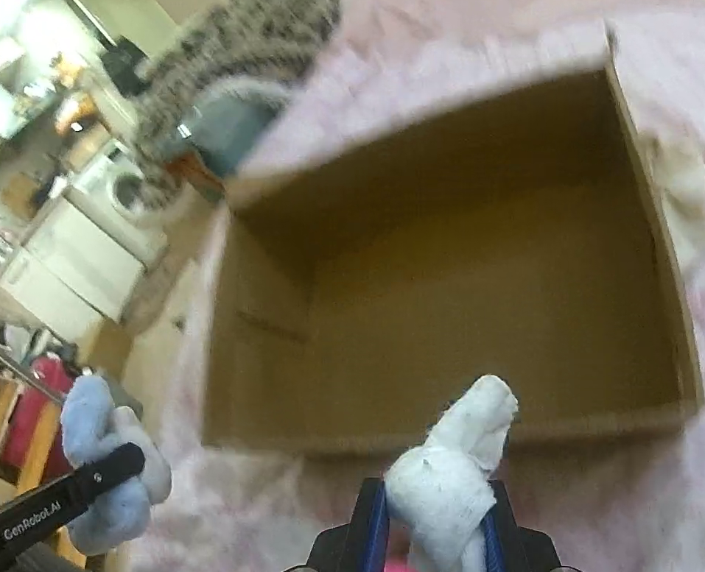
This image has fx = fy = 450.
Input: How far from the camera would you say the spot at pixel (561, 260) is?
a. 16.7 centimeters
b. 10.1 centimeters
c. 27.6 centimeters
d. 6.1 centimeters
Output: c
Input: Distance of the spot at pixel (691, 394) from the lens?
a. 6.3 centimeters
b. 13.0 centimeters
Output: b
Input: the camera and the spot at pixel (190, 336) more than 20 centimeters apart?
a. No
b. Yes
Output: b
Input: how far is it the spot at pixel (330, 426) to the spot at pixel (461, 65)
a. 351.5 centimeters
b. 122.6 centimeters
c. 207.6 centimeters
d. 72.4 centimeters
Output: d
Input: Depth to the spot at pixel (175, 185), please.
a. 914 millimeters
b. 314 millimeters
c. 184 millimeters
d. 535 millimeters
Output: a
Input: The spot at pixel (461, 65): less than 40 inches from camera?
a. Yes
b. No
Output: a
